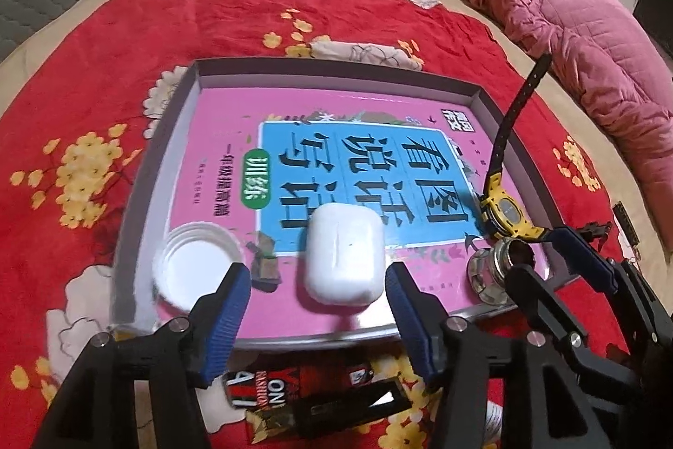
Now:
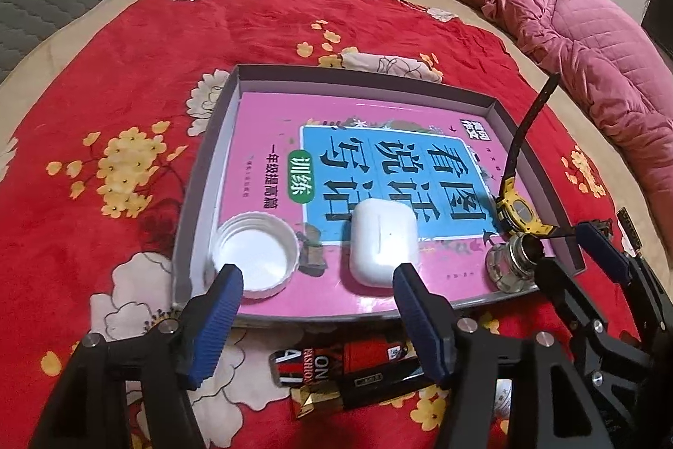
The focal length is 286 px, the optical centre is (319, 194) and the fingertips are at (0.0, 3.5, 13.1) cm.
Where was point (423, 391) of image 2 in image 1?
[393, 416]
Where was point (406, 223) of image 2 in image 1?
[371, 230]
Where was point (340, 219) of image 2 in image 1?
[297, 226]
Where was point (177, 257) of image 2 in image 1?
[117, 274]
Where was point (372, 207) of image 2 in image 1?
[331, 213]
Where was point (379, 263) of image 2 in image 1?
[336, 277]
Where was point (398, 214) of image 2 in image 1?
[361, 220]
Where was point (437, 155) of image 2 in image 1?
[413, 150]
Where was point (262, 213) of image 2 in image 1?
[208, 223]
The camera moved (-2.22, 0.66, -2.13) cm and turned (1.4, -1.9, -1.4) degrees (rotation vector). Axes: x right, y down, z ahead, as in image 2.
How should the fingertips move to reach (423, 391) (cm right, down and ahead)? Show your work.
Match in image 1: (393, 416)
Lens distortion: too large to triangulate
Depth by eye ≈ 14.1 cm
Right of the camera ≈ 6.6 cm
Down from the camera ≈ 12.5 cm
From the fingertips = (right, down, depth) - fingertips = (6.6, 12.5, 14.1) - (0.0, 3.5, 13.1) = (6.6, 9.0, 1.0) cm
Between the fingers? no
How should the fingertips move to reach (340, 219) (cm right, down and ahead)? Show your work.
Match in image 1: (297, 226)
Lens distortion: small
Without the rotation = (297, 226) rotated by (-1.4, 1.9, 1.4) degrees = (306, 233)
Shift in x = 306 - 340 = -34 px
Pixels from centre = 306 - 319 = -13 px
Depth = (focal length * move right - pixels from centre * move ahead) / shift = (286 * (-2.22) - (-13) * (-2.13)) / (-34) = (-634.92 - 27.69) / (-34) = -662.61 / (-34) = 19.5 cm
Right of the camera = (x - centre x) * depth / focal length = (340 - 319) * 19.5 / 286 = 1.4 cm
Down from the camera = (y - centre y) * depth / focal length = (219 - 194) * 19.5 / 286 = 1.7 cm
From the fingertips = (right, down, depth) - fingertips = (1.4, 1.7, 19.5) - (0.0, 3.5, 13.1) = (1.4, -1.8, 6.4) cm
Between the fingers? no
